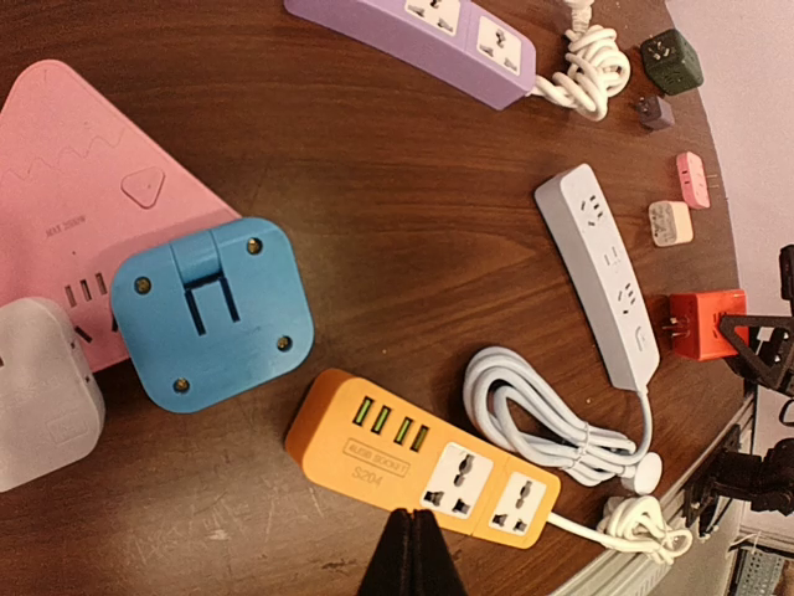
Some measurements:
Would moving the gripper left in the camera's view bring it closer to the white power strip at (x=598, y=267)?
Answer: No
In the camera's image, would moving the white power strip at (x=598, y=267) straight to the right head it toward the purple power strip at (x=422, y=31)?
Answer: No
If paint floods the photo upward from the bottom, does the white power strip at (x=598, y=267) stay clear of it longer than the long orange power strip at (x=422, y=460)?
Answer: Yes
